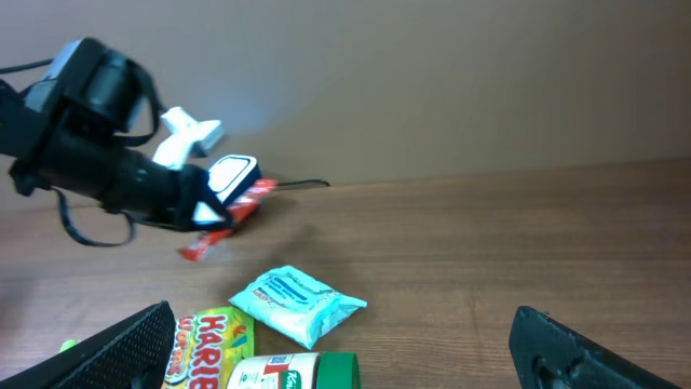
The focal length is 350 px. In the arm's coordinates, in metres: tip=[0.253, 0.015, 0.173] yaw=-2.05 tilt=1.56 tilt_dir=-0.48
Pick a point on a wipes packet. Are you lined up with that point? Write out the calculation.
Wipes packet: pixel (286, 298)
Where the gripper would land if lowered straight down: below the picture
Gap right in the picture ≈ -0.081 m
Gap up in the picture ≈ 0.202 m
Picture right, in the arm's axes = (cos(yaw), sin(yaw)) = (cos(-2.05), sin(-2.05)) = (-0.461, -0.887)
Picture up, in the arm's axes = (-sin(yaw), cos(yaw)) = (0.887, -0.461)
Move = gap right × picture right + gap up × picture up = -0.081 × (-0.461, -0.887) + 0.202 × (0.887, -0.461) = (0.217, -0.021) m
New position = tip + move = (0.253, 0.015) + (0.217, -0.021) = (0.470, -0.006) m
Length of the move = √(0.217² + (-0.021)²) = 0.218 m
Lined up (within 0.02 m)? 0.218 ≥ 0.02, so no
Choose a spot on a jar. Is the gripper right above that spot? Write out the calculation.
Jar: pixel (308, 371)
Where the gripper would land if lowered straight down: below the picture
Gap right in the picture ≈ -0.040 m
Gap up in the picture ≈ 0.081 m
Picture right, in the arm's axes = (cos(yaw), sin(yaw)) = (cos(-2.05), sin(-2.05)) = (-0.461, -0.887)
Picture up, in the arm's axes = (-sin(yaw), cos(yaw)) = (0.887, -0.461)
Move = gap right × picture right + gap up × picture up = -0.040 × (-0.461, -0.887) + 0.081 × (0.887, -0.461) = (0.090, -0.002) m
New position = tip + move = (0.253, 0.015) + (0.090, -0.002) = (0.343, 0.013) m
Length of the move = √(0.090² + (-0.002)²) = 0.090 m
Lined up (within 0.02 m)? 0.090 ≥ 0.02, so no
